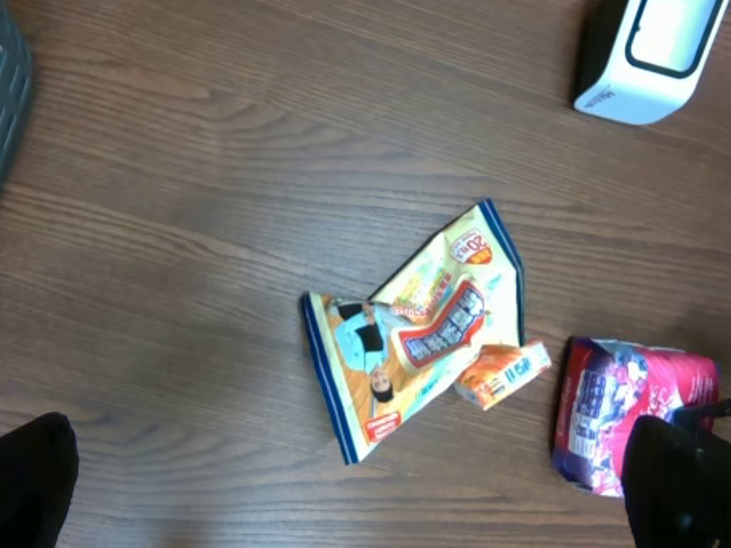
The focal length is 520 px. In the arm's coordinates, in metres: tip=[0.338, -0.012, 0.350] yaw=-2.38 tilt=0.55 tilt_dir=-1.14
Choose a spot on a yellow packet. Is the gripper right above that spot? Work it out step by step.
Yellow packet: at (398, 342)
Where the gripper would land: (258, 322)
Error right in the image: about 0.109 m
Error up in the image: about -0.013 m
Image right, in the arm's axes = (cos(yaw), sin(yaw)) = (cos(-2.38), sin(-2.38)) = (-0.724, -0.690)
Image up, in the arm's axes = (-sin(yaw), cos(yaw)) = (0.690, -0.724)
Move = error right * image right + error up * image up = 0.109 * (-0.724, -0.690) + (-0.013) * (0.690, -0.724) = (-0.088, -0.066) m
New position = tip + move = (0.338, -0.012) + (-0.088, -0.066) = (0.250, -0.078) m
Distance to move = sqrt((-0.088)^2 + (-0.066)^2) = 0.110 m
Lined up (within 0.02 m)? 0.110 >= 0.02, so no
